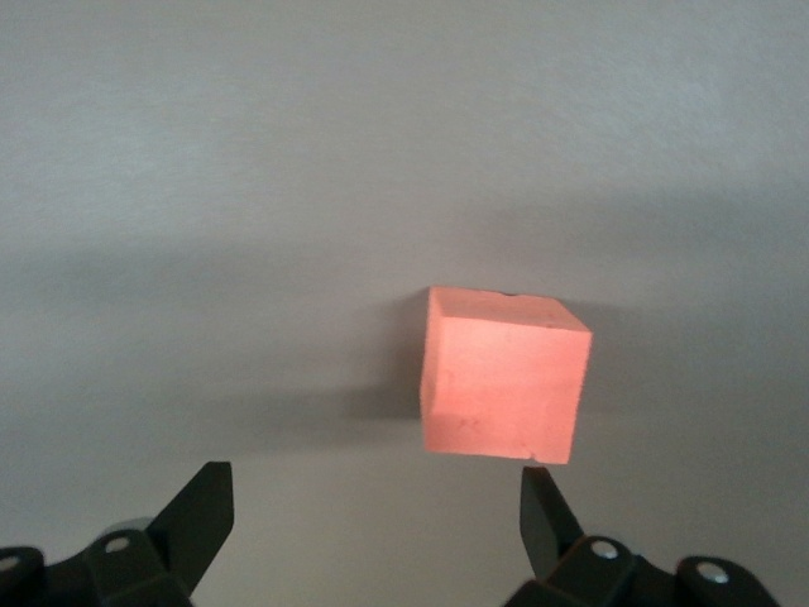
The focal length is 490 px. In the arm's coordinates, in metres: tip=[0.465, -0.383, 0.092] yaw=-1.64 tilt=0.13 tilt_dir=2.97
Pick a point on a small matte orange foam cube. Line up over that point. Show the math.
Small matte orange foam cube: at (503, 354)
Going straight down, the gripper lands at: (391, 388)
Error right in the picture ≈ 0.049 m
Error up in the picture ≈ 0.035 m
Picture right, in the arm's axes = (cos(yaw), sin(yaw)) = (cos(-1.64), sin(-1.64)) = (-0.069, -0.998)
Picture up, in the arm's axes = (-sin(yaw), cos(yaw)) = (0.998, -0.069)
Move = error right * picture right + error up * picture up = 0.049 * (-0.069, -0.998) + 0.035 * (0.998, -0.069) = (0.032, -0.051) m
Target = tip + move = (0.465, -0.383) + (0.032, -0.051) = (0.497, -0.434) m
Length of the move = sqrt(0.032^2 + (-0.051)^2) = 0.060 m
Lined up to begin with (within 0.02 m)? 0.060 >= 0.02, so no
